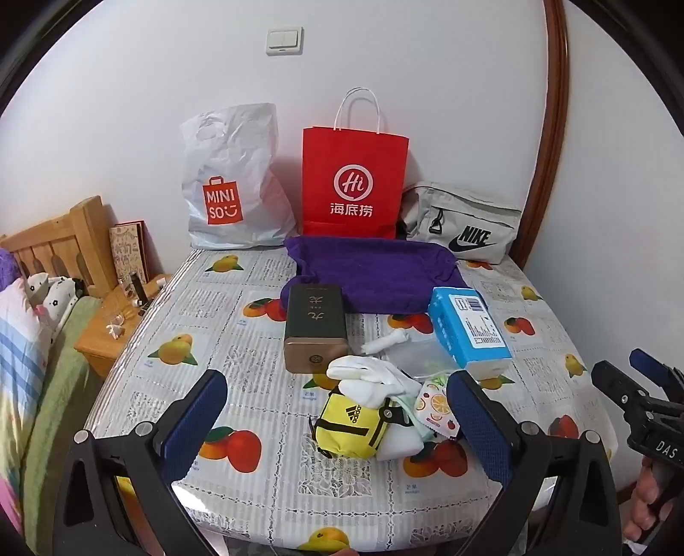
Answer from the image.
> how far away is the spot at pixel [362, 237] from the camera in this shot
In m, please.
around 0.624 m
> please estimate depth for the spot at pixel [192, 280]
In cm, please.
around 48.2 cm
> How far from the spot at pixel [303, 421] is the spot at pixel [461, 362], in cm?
around 22.3 cm
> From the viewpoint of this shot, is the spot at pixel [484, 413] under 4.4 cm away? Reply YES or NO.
NO
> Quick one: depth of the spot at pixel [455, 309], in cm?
around 38.5 cm
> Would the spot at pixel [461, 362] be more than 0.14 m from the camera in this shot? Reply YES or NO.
YES
